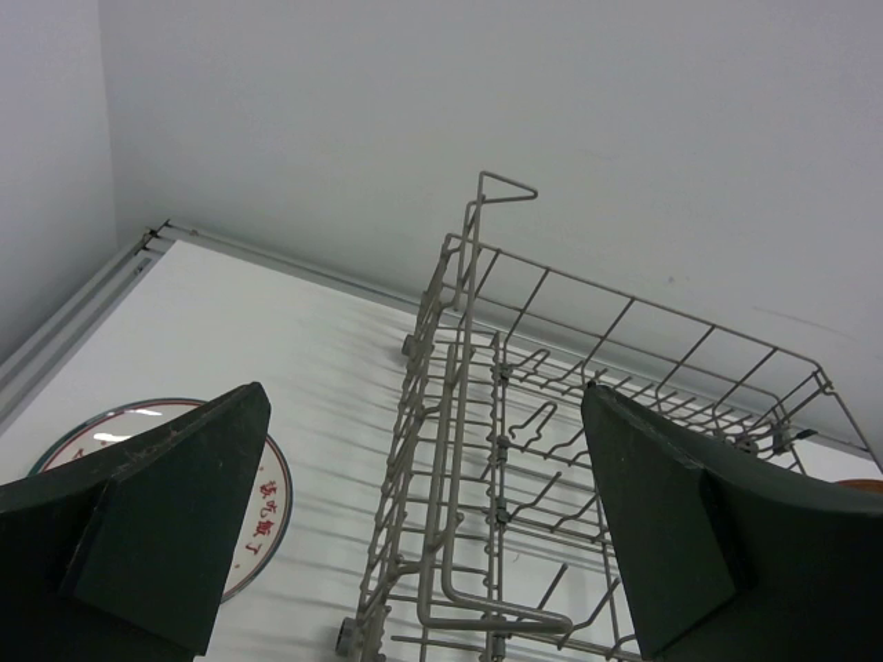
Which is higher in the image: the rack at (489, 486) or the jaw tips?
The jaw tips.
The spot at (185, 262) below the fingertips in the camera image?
No.
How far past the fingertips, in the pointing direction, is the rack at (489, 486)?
About 15.1cm.
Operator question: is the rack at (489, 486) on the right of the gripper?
Yes.
